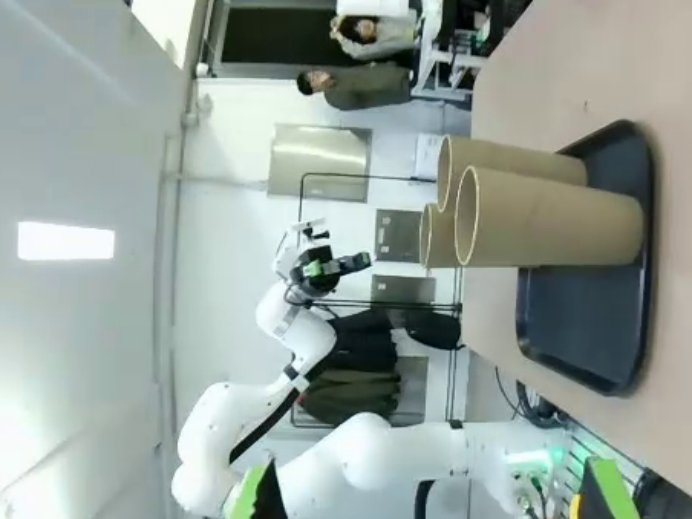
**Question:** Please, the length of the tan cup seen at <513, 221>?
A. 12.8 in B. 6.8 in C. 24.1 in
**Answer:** B

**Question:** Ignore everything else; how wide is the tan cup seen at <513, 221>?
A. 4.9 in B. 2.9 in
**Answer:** B

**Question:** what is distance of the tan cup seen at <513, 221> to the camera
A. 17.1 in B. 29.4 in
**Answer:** A

